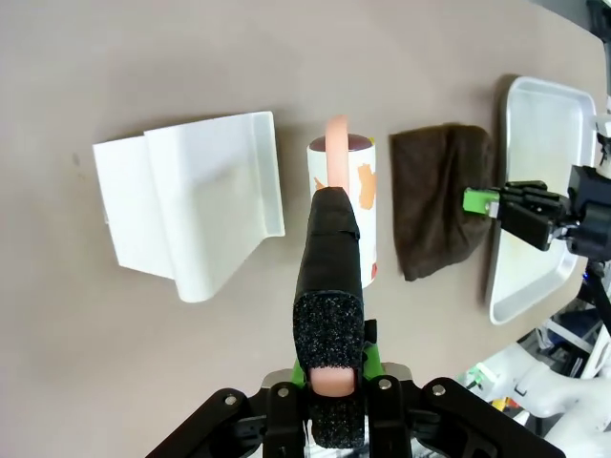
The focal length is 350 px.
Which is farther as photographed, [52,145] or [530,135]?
[530,135]

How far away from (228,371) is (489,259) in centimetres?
37.7

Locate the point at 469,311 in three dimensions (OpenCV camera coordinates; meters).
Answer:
(0.244, 0.115, 0.468)

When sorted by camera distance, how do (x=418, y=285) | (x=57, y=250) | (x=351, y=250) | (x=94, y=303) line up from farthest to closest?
(x=418, y=285), (x=94, y=303), (x=57, y=250), (x=351, y=250)

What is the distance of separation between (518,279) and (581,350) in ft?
6.38

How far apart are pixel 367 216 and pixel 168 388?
278 millimetres

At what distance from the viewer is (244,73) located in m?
0.26

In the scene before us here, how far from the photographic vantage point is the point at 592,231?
0.25 m

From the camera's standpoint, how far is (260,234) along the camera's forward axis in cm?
29.4

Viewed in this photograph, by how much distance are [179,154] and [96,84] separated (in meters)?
0.12

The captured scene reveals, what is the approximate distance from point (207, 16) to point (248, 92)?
0.242 ft

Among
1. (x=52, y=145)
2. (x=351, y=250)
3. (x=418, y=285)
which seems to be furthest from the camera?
(x=418, y=285)

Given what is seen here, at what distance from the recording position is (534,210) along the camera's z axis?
29.2cm

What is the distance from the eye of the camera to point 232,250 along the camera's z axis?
244 millimetres

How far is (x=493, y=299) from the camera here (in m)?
0.43

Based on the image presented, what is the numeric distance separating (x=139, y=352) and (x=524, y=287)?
58.4 cm

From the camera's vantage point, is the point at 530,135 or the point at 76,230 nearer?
the point at 76,230

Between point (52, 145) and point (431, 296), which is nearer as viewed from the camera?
point (52, 145)

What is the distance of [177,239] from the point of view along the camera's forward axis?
0.20 m

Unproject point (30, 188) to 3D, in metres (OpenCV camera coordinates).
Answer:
(-0.225, -0.038, 0.218)

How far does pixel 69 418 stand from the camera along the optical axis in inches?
11.35

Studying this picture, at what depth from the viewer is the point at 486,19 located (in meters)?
0.33

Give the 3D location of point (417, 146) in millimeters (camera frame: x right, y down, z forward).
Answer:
(113, -89, 330)
